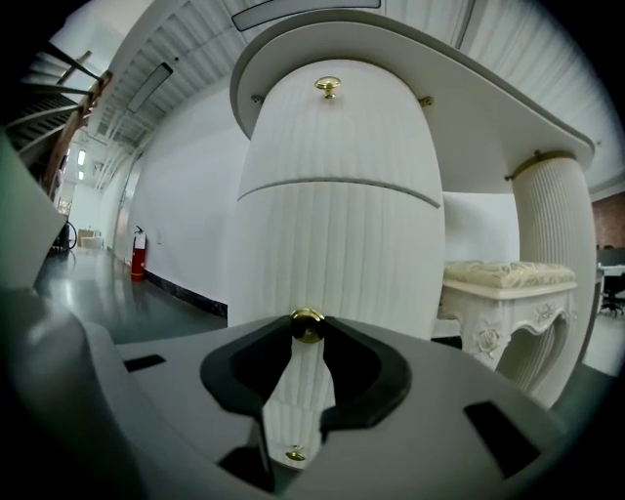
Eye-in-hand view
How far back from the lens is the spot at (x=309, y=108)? 119 mm
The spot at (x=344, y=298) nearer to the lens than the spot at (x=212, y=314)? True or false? true
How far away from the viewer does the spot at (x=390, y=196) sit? 108 mm
